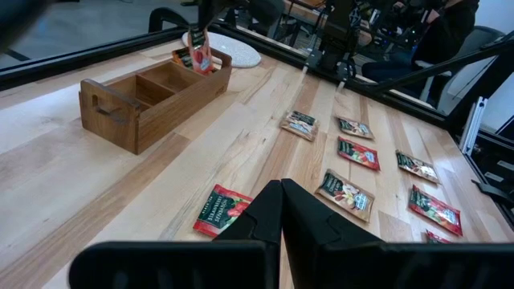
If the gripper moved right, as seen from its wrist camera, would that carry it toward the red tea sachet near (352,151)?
yes

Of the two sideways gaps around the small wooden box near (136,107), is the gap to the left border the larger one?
no

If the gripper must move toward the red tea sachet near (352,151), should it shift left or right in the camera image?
right

